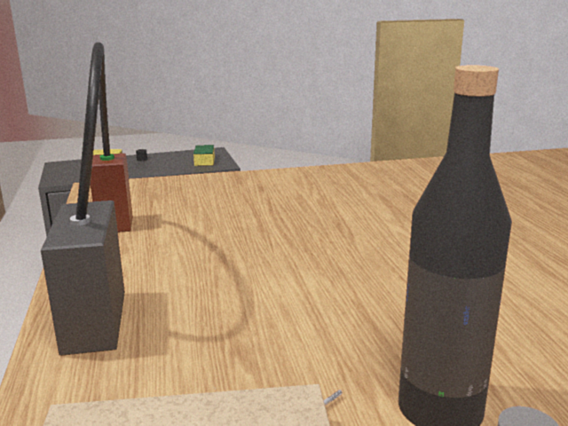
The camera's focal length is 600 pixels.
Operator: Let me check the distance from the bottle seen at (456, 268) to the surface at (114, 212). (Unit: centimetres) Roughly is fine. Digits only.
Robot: 40
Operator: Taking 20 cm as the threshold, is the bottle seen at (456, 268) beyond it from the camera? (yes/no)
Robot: Yes
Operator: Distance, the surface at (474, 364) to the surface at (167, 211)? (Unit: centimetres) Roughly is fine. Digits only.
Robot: 63
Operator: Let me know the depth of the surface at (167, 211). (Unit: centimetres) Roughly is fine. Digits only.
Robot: 100
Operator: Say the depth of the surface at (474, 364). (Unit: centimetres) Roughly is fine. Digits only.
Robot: 49
